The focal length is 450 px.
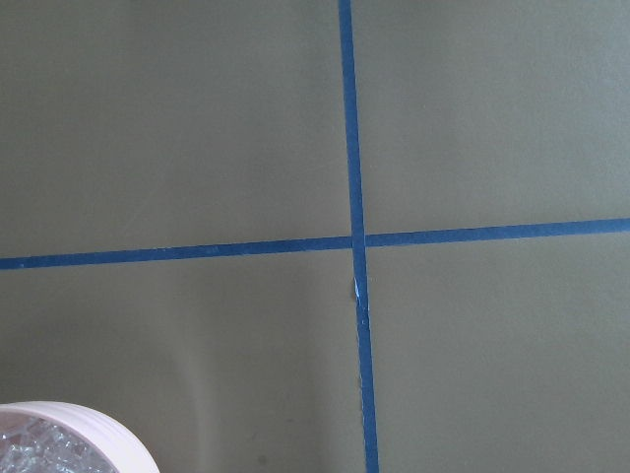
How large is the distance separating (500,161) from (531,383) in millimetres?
174

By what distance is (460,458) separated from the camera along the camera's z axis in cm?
35.1

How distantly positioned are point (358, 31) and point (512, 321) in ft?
0.869

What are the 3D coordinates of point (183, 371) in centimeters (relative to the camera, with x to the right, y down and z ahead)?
(-10.9, 11.2, 37.4)

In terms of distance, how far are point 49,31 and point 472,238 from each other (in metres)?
0.406

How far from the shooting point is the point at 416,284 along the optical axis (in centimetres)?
36.1

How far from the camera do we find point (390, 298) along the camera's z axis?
14.28 inches

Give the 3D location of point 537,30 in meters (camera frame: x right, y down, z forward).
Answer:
(0.178, -0.164, 0.364)

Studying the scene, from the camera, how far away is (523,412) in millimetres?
349

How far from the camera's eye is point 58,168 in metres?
0.394

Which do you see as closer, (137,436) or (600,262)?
(600,262)

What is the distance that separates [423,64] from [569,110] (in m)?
0.120

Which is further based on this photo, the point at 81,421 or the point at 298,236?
the point at 298,236

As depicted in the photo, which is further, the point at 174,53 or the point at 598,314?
the point at 174,53

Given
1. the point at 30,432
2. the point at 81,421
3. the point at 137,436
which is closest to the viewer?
the point at 81,421

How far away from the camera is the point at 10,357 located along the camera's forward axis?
1.273 feet

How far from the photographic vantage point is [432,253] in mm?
362

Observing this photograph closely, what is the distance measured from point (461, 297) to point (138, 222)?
0.272m

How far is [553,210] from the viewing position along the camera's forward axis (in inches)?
14.00

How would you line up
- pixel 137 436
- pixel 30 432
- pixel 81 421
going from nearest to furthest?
pixel 81 421 → pixel 30 432 → pixel 137 436

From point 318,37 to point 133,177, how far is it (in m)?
0.196

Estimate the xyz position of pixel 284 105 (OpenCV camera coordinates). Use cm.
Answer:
(-2.6, -10.8, 37.9)

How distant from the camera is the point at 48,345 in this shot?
38.6 centimetres
